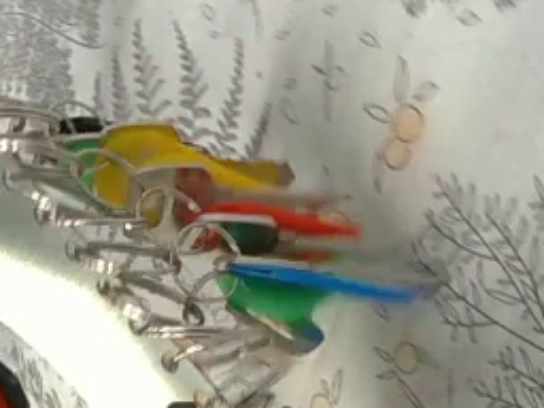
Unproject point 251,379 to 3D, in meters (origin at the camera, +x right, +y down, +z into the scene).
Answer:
(-0.004, 0.034, 0.159)

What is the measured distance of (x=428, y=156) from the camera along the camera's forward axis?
207mm

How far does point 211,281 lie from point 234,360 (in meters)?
0.017

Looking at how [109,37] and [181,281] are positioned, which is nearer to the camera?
[181,281]

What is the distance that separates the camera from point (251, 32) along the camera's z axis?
269 millimetres

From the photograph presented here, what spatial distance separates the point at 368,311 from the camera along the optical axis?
0.219 m

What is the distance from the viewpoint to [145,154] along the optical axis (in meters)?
0.183

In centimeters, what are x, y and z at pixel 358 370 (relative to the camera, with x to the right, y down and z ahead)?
(2.3, 4.5, 22.0)

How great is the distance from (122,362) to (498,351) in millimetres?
83

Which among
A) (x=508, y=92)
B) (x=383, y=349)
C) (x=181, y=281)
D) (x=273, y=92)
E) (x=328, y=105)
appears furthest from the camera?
(x=273, y=92)

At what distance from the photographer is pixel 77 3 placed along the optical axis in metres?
0.375

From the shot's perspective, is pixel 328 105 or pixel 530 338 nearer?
pixel 530 338

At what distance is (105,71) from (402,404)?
0.205 m

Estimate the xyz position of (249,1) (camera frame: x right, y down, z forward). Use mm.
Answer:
(-7, -62, 271)

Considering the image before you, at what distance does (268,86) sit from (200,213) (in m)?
0.094

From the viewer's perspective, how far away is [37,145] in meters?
0.174

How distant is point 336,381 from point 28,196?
0.101 meters

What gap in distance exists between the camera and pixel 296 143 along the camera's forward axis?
0.811 ft

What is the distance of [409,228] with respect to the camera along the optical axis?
210 mm

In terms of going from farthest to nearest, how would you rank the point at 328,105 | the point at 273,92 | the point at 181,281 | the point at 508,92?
the point at 273,92
the point at 328,105
the point at 508,92
the point at 181,281

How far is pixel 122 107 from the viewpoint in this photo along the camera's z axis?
33.7 cm

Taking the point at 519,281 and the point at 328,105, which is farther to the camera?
the point at 328,105
